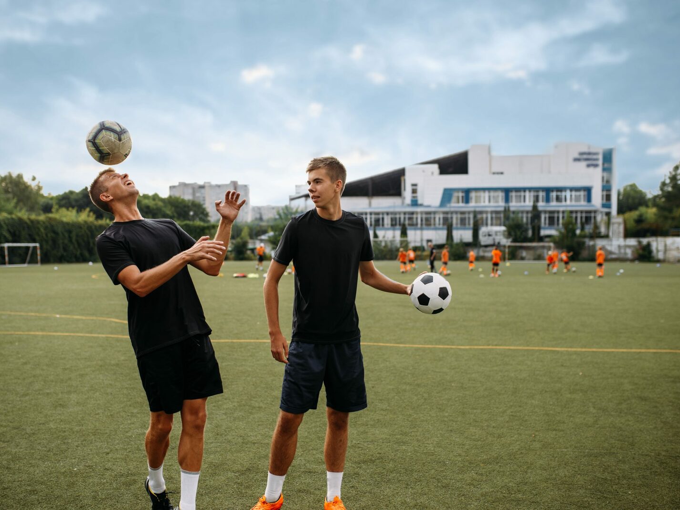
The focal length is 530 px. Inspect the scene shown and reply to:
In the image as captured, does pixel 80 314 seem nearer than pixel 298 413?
No

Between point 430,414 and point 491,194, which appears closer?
point 430,414

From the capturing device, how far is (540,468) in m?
3.96

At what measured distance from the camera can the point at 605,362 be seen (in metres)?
7.38

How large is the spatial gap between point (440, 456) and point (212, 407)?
236 cm

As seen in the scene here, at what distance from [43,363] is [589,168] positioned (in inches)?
2999

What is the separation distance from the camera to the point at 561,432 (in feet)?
15.4

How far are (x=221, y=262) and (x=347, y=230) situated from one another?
0.83 meters

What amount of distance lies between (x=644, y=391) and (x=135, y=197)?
5653 mm

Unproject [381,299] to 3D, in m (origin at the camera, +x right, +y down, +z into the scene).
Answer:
(1.23, 1.32, 15.90)

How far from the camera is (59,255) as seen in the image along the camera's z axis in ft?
144

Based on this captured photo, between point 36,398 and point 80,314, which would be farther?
point 80,314

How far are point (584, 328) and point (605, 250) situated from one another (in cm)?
4712

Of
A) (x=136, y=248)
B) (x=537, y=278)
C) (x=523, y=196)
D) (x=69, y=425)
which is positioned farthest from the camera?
(x=523, y=196)

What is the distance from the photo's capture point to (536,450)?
428 cm

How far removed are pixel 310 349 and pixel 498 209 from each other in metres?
67.6

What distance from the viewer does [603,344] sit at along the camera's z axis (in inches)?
340

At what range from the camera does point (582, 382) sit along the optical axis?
20.7 ft

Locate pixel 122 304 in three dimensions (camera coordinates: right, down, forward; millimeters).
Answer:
(-5696, 1291, 13750)

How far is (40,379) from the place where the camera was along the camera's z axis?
247 inches

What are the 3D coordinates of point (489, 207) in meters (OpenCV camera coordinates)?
(19.15, -6.15, 68.45)

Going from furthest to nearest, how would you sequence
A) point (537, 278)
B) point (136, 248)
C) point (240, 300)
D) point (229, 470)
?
point (537, 278)
point (240, 300)
point (229, 470)
point (136, 248)

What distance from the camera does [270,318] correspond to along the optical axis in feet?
11.1
